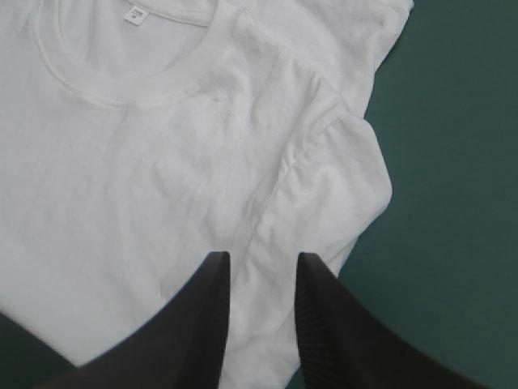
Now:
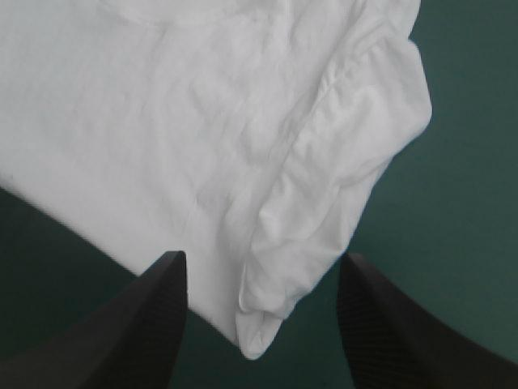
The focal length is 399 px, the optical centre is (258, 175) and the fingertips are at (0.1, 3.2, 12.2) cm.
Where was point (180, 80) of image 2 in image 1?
[143, 162]
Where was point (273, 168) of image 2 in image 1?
[238, 252]
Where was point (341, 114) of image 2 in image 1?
[302, 195]
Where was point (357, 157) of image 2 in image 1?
[321, 240]
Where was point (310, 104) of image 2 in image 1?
[272, 185]
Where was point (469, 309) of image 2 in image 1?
out of view
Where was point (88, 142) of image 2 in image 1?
[48, 231]
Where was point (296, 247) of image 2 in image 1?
[263, 345]
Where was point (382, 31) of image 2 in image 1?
[337, 111]
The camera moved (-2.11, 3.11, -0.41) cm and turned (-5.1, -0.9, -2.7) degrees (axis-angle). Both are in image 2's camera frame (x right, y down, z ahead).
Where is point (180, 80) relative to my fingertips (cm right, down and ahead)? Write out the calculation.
In image 1: (143, 162)
Lens distortion: small
Corrected for the turn = (143, 162) rotated by (5.1, 0.9, 2.7) degrees = (151, 121)
Disparity in y = 121 - 80 = 41 px
Pixels from centre = 121 - 175 = -54 px
Depth = (focal length * move down - pixels from centre * move ahead) / disparity = (399 * 3.11 - (-54) * (-0.41)) / 41 = (1240.89 - 22.14) / 41 = 1218.75 / 41 = 29.7 cm
Right of the camera = (x - centre x) * depth / focal length = (180 - 258) * 29.7 / 399 = -5.8 cm
Down from the camera = (y - centre y) * depth / focal length = (80 - 175) * 29.7 / 399 = -7.1 cm
Offset = (right, down, depth) - fingertips = (-5.8, -7.1, 29.7) - (0.1, 3.2, 12.2) = (-5.9, -10.3, 17.5) cm
Would closing now pinch that exact spot? no
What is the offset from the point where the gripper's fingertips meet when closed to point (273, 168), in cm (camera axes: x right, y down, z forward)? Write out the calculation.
In image 1: (238, 252)
Lens distortion: small
Corrected for the turn = (238, 252) rotated by (5.1, 0.9, 2.7) degrees = (242, 215)
Disparity in y = 215 - 168 = 47 px
Pixels from centre = 215 - 175 = 40 px
Depth = (focal length * move down - pixels from centre * move ahead) / disparity = (399 * 3.11 - 40 * (-0.41)) / 47 = (1240.89 - (-16.4)) / 47 = 1257.29 / 47 = 26.8 cm
Right of the camera = (x - centre x) * depth / focal length = (273 - 258) * 26.8 / 399 = 1.0 cm
Down from the camera = (y - centre y) * depth / focal length = (168 - 175) * 26.8 / 399 = -0.5 cm
Offset = (right, down, depth) - fingertips = (1.0, -0.5, 26.8) - (0.1, 3.2, 12.2) = (0.9, -3.7, 14.6) cm
Would closing now pinch that exact spot? no
